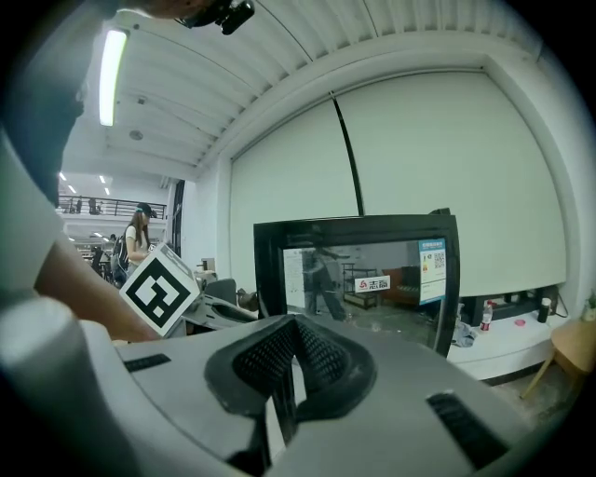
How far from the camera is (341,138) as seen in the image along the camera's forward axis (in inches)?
40.12

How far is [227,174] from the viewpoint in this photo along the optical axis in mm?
1919

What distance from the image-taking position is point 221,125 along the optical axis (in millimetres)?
1546

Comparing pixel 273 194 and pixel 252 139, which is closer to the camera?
pixel 273 194

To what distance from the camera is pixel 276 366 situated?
7.7cm

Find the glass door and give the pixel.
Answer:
(363, 279)

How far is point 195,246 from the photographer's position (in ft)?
7.565

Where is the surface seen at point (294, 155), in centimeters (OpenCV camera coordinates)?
(-2.7, -88.3, 128.7)

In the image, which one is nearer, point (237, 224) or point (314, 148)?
point (314, 148)

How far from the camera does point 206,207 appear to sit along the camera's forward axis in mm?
2010

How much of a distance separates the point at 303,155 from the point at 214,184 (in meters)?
1.449

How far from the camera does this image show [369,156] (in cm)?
91.2

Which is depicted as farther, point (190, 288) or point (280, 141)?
point (280, 141)

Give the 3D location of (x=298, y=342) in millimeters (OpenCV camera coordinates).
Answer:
(1, 78, 97)

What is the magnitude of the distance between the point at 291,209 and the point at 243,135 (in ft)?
4.392

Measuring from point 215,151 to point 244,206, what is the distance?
1187 millimetres

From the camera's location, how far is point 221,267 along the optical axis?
176.7 centimetres

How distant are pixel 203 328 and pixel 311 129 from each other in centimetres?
164.0
